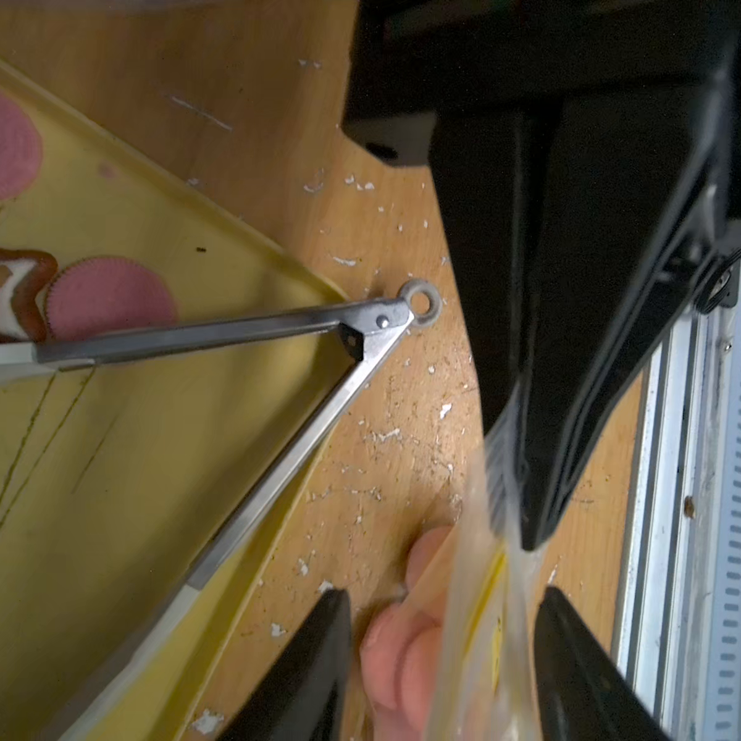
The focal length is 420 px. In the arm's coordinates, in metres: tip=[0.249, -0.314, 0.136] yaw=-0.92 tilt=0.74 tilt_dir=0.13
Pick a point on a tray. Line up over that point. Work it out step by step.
Tray: at (22, 514)
Where the gripper would land: (330, 520)
Offset right in the picture ~ -0.117 m
Offset up in the picture ~ 0.011 m
Picture right, in the arm's axes = (cos(yaw), sin(yaw)) = (cos(-0.92), sin(-0.92)) = (0.606, -0.796)
Picture up, in the arm's axes = (-sin(yaw), cos(yaw)) = (0.796, 0.606)
Move = offset right * picture right + offset up * picture up = -0.117 * (0.606, -0.796) + 0.011 * (0.796, 0.606) = (-0.062, 0.100) m
Target = tip + move = (0.249, -0.314) + (-0.062, 0.100) = (0.187, -0.214) m
Length of the move = sqrt((-0.062)**2 + 0.100**2) = 0.118 m
Lined up already (within 0.02 m)? 0.118 >= 0.02, so no
